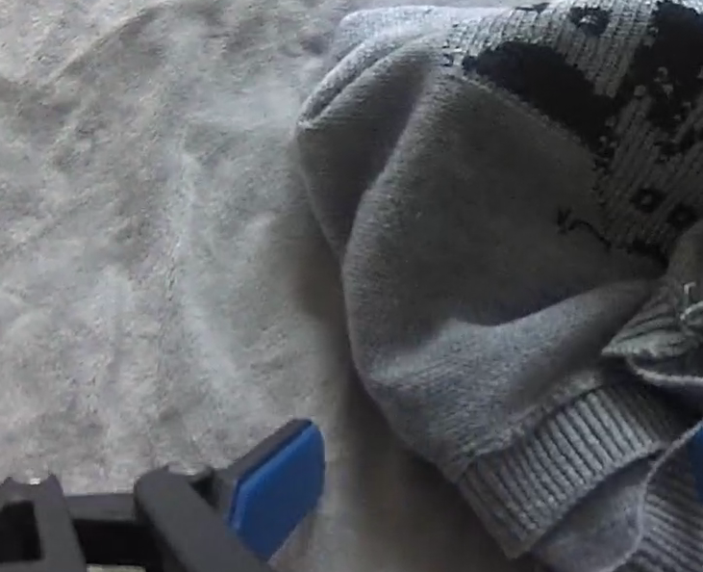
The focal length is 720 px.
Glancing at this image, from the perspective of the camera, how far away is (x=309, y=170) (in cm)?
18.2

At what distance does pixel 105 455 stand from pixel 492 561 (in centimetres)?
9.4

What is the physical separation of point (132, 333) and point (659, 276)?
135 millimetres

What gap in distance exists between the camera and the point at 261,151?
0.19 meters

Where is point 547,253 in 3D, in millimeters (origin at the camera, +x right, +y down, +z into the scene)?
(50, -8, 177)

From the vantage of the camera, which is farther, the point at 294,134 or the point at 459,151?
the point at 294,134

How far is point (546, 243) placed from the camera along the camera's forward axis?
0.585 ft

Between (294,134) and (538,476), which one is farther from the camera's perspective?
(294,134)

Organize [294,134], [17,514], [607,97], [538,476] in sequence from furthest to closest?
[294,134] → [607,97] → [538,476] → [17,514]

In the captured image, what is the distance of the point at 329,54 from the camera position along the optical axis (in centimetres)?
20.9

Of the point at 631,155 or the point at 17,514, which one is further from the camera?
the point at 631,155

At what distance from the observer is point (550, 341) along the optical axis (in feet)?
0.52

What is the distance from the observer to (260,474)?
0.381 ft

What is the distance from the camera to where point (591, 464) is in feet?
0.48

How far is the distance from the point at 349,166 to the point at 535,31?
5.7 cm

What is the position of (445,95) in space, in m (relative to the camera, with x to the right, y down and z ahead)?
(0.021, -0.045, 0.165)

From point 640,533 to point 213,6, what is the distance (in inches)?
7.31

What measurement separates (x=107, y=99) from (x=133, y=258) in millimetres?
48

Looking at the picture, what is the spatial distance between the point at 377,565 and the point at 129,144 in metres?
0.12

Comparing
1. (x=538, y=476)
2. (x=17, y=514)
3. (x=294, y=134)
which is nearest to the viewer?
(x=17, y=514)

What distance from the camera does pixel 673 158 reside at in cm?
17.5

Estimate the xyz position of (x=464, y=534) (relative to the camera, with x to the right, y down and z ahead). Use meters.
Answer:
(0.026, 0.060, 0.165)

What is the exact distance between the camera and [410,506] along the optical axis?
16.5 centimetres
